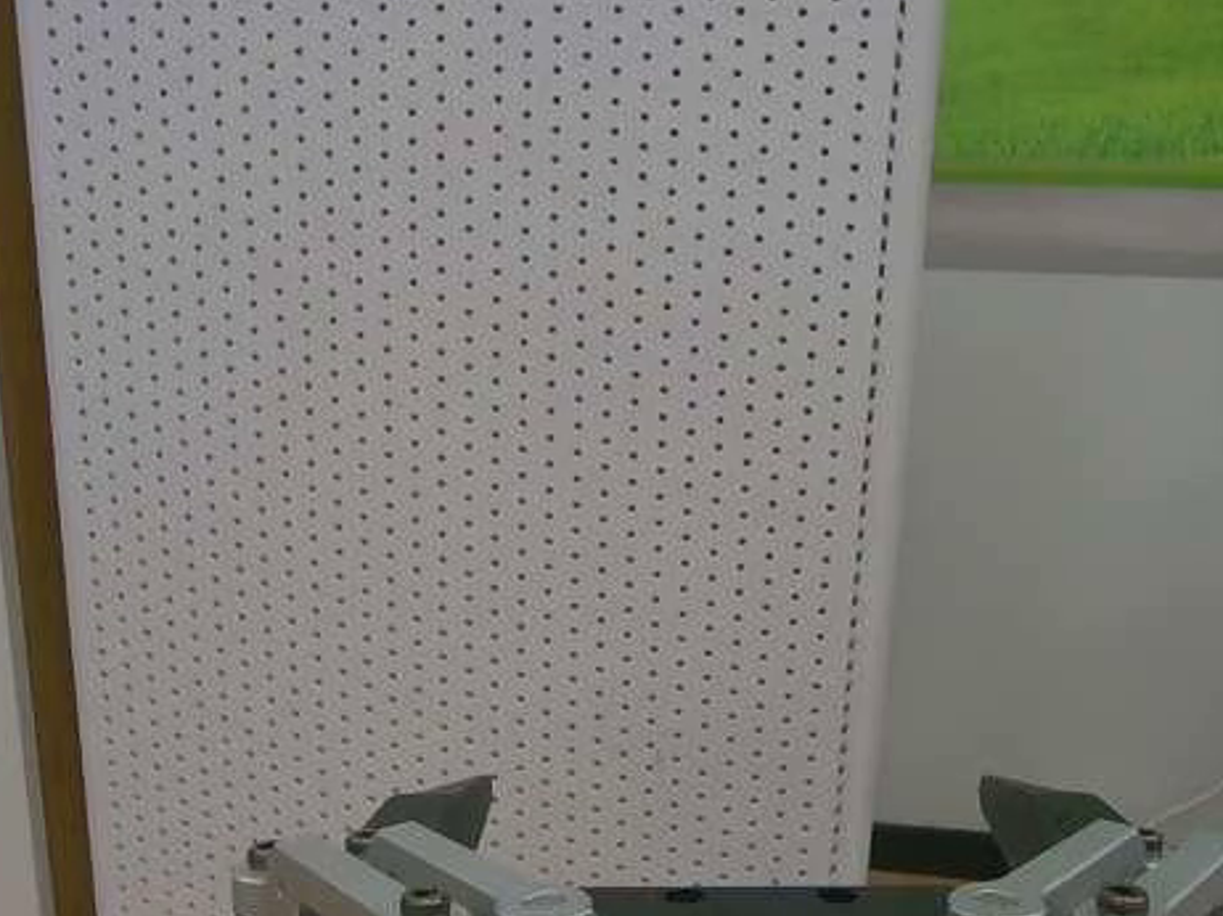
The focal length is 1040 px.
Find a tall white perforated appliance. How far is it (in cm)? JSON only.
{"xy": [472, 438], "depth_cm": 63.5}
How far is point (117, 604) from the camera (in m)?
0.687
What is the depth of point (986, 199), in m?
1.050
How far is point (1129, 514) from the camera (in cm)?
110.1
